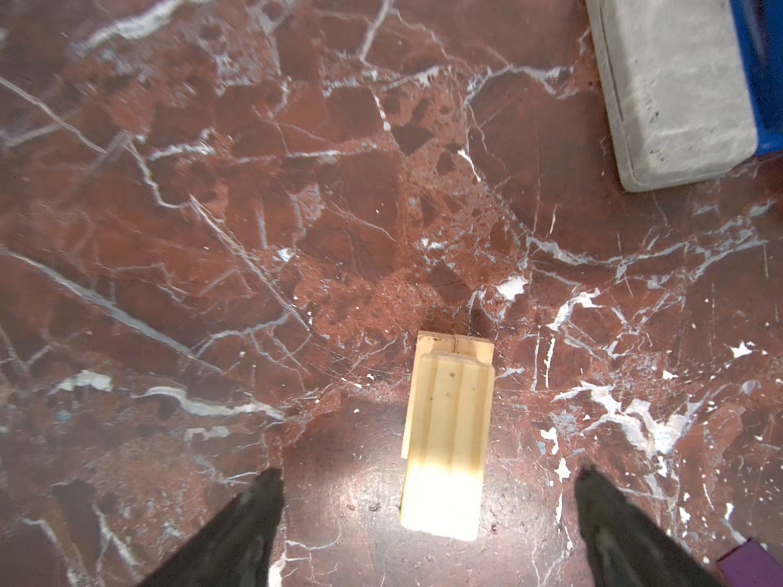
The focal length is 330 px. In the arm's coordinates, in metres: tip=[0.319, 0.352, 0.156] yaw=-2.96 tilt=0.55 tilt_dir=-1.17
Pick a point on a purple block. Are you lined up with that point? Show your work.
Purple block: pixel (749, 567)
Going straight down, the gripper lands at: (432, 444)
Offset right in the image ≈ 0.191 m
Offset up in the image ≈ -0.104 m
Image right, in the arm's axes = (cos(yaw), sin(yaw)) = (cos(-2.96), sin(-2.96)) = (-0.984, -0.181)
Image up, in the arm's axes = (-sin(yaw), cos(yaw)) = (0.181, -0.984)
Move = offset right * image right + offset up * image up = 0.191 * (-0.984, -0.181) + (-0.104) * (0.181, -0.984) = (-0.207, 0.068) m
New position = tip + move = (0.319, 0.352) + (-0.207, 0.068) = (0.112, 0.420) m
Length of the move = sqrt((-0.207)^2 + 0.068^2) = 0.218 m
Lined up (within 0.02 m)? 0.218 >= 0.02, so no
